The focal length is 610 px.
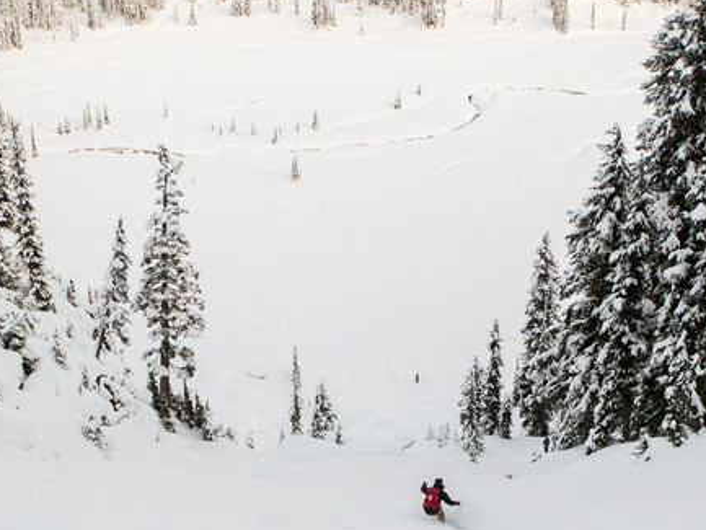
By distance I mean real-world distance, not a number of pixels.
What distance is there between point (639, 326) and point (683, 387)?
3167 mm

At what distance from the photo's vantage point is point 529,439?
35.2m

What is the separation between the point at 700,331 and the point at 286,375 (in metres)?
33.8

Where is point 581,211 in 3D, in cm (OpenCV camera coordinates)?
(806, -189, 2169)

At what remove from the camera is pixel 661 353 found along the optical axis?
18.1 meters

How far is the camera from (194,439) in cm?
2752

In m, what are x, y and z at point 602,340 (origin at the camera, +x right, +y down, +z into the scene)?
(8.69, 2.63, 21.35)

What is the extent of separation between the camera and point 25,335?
20.6 m

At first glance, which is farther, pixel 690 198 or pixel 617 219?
pixel 617 219

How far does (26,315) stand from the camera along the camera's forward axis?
2281cm

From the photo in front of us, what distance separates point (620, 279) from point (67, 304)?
95.5 feet

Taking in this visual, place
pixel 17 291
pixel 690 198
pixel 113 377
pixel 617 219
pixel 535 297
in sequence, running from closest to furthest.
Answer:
1. pixel 690 198
2. pixel 617 219
3. pixel 113 377
4. pixel 17 291
5. pixel 535 297

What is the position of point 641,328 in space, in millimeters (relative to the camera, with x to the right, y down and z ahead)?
(9407, 2087, 20012)

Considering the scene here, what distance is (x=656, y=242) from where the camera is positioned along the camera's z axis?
18716 mm

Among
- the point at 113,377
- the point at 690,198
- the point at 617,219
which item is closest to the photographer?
the point at 690,198

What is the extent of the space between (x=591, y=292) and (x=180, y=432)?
1879cm

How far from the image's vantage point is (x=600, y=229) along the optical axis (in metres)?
20.1

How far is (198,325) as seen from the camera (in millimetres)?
27155

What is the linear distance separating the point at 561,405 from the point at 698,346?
11.6 meters

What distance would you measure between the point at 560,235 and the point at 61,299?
49358 millimetres

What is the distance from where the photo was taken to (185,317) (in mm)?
26602

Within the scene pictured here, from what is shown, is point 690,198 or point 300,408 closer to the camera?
point 690,198

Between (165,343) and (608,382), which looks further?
(165,343)
